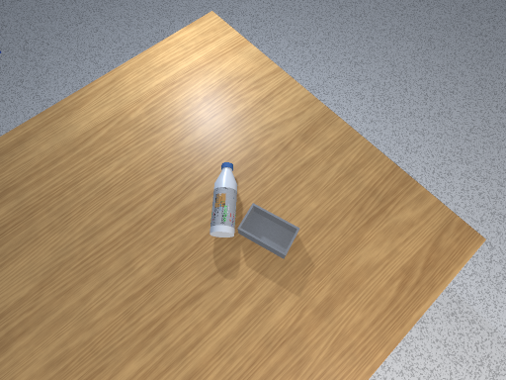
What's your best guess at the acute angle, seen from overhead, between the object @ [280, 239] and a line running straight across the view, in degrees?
30
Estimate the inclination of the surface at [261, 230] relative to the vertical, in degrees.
90
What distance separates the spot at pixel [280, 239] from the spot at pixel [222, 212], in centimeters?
15.2
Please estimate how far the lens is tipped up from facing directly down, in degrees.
22
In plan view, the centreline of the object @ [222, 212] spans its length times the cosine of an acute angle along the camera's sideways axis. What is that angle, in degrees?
88
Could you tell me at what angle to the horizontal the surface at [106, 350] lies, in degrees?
0
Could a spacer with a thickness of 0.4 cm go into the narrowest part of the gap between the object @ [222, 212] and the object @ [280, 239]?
Yes.
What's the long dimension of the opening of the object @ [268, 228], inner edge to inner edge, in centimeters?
11.4
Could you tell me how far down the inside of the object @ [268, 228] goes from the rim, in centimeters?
4.2
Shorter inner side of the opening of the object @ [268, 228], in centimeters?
6.1
